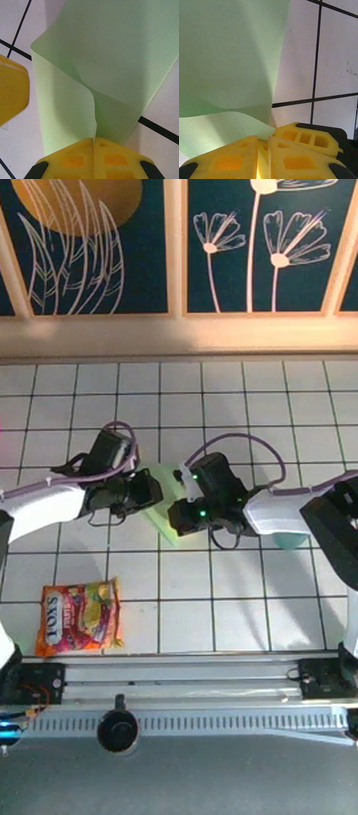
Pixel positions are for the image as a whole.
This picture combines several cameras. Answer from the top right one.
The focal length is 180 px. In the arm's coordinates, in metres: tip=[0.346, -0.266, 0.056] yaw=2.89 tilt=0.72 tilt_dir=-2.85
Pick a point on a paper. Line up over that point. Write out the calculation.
Paper: at (208, 40)
Where the gripper would land: (225, 121)
Offset right in the image: about -0.011 m
Offset up in the image: about 0.059 m
Image right, in the arm's axes = (cos(yaw), sin(yaw)) = (cos(2.89), sin(2.89)) = (-0.969, 0.249)
Image up, in the arm's axes = (-sin(yaw), cos(yaw)) = (-0.249, -0.969)
Move = offset right * image right + offset up * image up = -0.011 * (-0.969, 0.249) + 0.059 * (-0.249, -0.969) = (-0.004, -0.060) m
New position = tip + move = (0.346, -0.266) + (-0.004, -0.060) = (0.342, -0.326) m
Length of the move = sqrt((-0.004)^2 + (-0.060)^2) = 0.060 m
Lined up before moving (within 0.02 m)? 0.060 >= 0.02, so no
